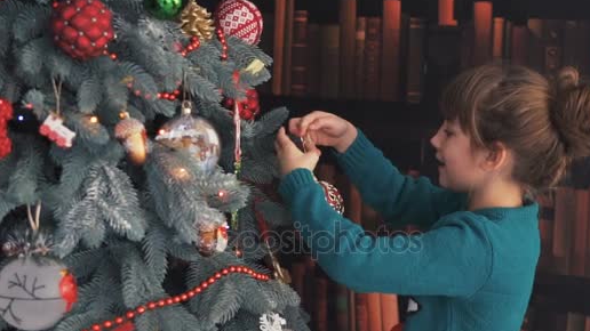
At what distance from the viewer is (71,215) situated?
120cm

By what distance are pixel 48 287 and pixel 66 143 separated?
0.67 ft

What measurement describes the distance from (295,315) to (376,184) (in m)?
0.32

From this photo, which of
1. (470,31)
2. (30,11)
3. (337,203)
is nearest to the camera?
(30,11)

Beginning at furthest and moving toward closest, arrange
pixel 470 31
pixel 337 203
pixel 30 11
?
pixel 470 31 → pixel 337 203 → pixel 30 11

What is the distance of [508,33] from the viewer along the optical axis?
2.21 metres

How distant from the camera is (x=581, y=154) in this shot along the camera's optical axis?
1.46 meters

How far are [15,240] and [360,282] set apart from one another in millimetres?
546

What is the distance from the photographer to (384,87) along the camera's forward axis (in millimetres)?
2366

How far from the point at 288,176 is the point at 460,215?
30 centimetres

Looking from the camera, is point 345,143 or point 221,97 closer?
point 221,97

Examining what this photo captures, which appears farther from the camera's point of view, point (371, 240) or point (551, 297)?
point (551, 297)

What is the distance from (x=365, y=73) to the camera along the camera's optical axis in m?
2.38

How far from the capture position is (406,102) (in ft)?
7.72

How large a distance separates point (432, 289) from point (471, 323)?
128mm

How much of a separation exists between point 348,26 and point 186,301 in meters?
1.20

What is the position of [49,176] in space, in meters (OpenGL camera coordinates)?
(-0.38, -0.02, -1.29)

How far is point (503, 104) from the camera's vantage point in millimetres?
1419

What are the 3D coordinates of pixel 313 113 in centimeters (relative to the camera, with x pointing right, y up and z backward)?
(4, 10, -158)

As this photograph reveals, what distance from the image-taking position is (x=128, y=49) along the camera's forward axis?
1290 mm

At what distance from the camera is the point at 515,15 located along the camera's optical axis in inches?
88.1

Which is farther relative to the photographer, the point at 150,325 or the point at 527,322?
the point at 527,322

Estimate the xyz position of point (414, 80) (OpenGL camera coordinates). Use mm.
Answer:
(335, 239, -2331)
